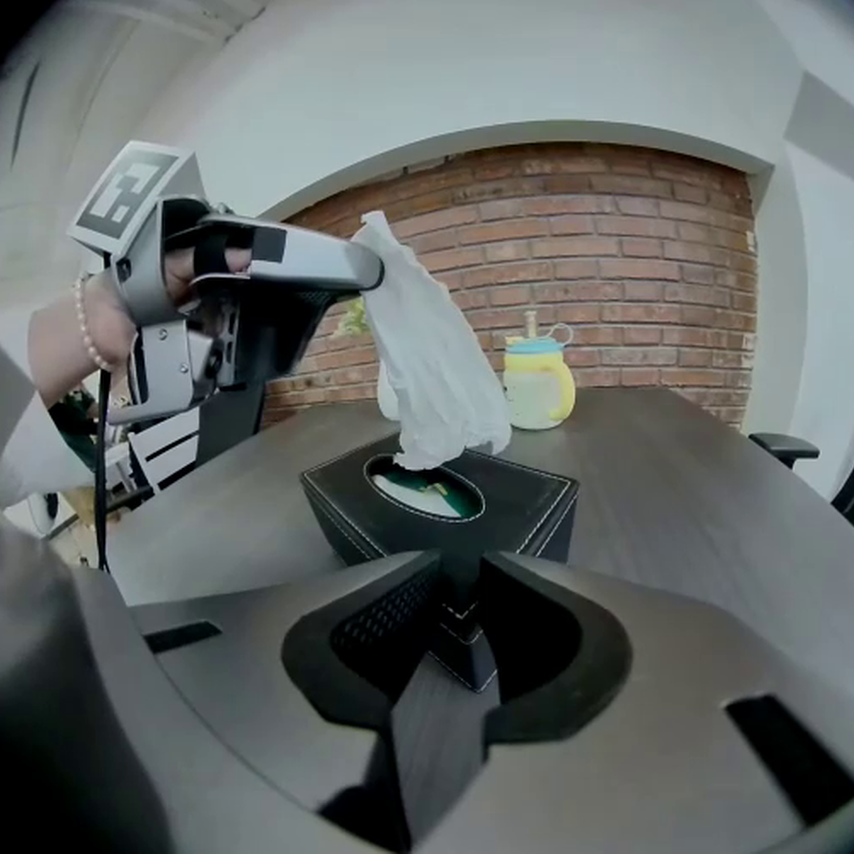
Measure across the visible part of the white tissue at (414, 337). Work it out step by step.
Actual span ≈ 5.9 cm
Endpoints: (376, 345), (469, 327)
Span in the image = sqrt((469 - 376)^2 + (345 - 327)^2) = 95 px
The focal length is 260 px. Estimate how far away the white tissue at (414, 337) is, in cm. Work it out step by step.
Distance = focal length * actual span / span in the image = 260 * 5.9 / 95 = 16.1 cm
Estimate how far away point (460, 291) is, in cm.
66.0
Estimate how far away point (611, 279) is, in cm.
56.8
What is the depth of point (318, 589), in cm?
6.6
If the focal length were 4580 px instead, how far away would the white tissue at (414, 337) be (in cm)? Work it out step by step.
Distance = focal length * actual span / span in the image = 4580 * 5.9 / 95 = 284.4 cm
